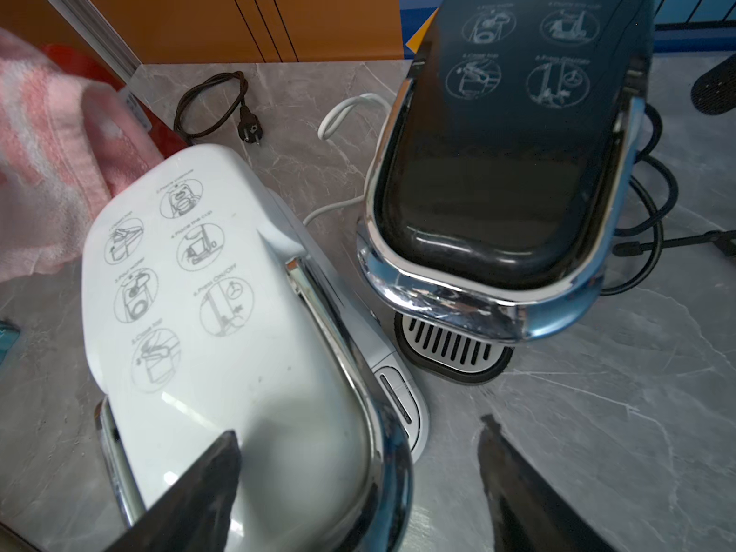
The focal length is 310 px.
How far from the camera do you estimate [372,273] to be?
0.13 metres

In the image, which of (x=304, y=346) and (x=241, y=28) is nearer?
(x=304, y=346)

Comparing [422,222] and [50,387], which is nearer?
[422,222]

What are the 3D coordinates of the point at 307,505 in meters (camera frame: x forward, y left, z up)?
(0.091, 0.017, -0.061)

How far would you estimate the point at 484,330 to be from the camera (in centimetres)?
12.1

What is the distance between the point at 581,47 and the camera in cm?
13.4

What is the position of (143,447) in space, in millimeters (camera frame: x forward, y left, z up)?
(112, 81, -58)

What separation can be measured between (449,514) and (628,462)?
0.508 ft

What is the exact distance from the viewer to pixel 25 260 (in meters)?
0.21

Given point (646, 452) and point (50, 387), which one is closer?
point (646, 452)

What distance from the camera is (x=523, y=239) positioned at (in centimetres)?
11.6

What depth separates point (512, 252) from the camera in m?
0.12

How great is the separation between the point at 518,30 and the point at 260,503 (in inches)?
7.97

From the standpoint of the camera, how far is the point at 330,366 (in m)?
0.11

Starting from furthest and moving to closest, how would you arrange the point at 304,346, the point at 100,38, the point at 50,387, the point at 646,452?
the point at 100,38 → the point at 50,387 → the point at 646,452 → the point at 304,346

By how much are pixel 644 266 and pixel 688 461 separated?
0.15m

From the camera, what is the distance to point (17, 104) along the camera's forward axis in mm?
172

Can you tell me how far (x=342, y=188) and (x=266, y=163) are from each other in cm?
14.0

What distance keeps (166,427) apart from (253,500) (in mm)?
44

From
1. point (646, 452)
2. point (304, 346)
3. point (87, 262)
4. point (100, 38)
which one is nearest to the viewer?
point (304, 346)

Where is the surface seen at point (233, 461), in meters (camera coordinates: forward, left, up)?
(0.085, 0.036, -0.047)

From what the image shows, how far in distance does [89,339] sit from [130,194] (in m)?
0.08

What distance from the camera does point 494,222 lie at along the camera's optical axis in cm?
12.1
